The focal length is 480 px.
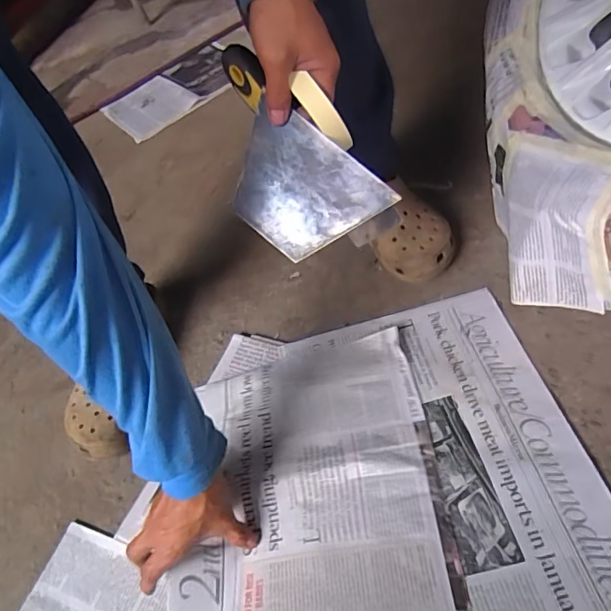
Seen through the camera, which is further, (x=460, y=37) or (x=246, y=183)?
(x=460, y=37)

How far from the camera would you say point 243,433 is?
0.542m

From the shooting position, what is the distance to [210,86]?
1.224m

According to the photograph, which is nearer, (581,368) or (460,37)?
(581,368)

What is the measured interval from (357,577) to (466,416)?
19.3 centimetres

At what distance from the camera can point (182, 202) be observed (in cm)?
92.0

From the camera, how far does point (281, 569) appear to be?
1.486 ft

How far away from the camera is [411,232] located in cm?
64.1

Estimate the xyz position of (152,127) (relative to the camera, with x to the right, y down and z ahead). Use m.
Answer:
(-0.379, -0.442, 1.193)

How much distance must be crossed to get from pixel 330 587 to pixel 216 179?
29.85 inches

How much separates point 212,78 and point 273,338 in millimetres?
911

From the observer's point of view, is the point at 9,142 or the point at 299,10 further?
the point at 299,10

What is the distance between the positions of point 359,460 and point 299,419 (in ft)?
0.276

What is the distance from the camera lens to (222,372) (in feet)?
2.067

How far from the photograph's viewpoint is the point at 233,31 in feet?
4.660

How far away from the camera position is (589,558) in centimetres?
41.0

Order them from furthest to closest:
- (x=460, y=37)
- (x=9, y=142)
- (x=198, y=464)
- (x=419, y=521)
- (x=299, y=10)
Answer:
1. (x=460, y=37)
2. (x=419, y=521)
3. (x=198, y=464)
4. (x=299, y=10)
5. (x=9, y=142)

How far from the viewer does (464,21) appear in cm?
95.9

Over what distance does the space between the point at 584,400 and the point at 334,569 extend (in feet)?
0.993

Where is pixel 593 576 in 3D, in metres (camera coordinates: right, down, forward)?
(0.241, 0.227, 0.402)

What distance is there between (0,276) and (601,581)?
0.503 meters

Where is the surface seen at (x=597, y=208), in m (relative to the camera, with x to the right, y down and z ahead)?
(0.267, -0.089, 0.439)

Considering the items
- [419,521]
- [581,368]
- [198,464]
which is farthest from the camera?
[581,368]
